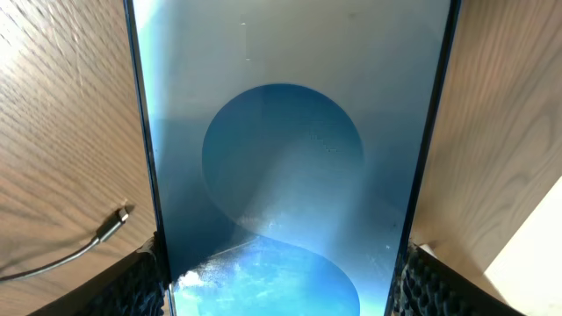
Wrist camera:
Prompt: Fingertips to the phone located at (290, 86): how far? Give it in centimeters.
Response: 5.7

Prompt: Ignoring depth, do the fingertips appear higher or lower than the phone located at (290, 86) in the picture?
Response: lower

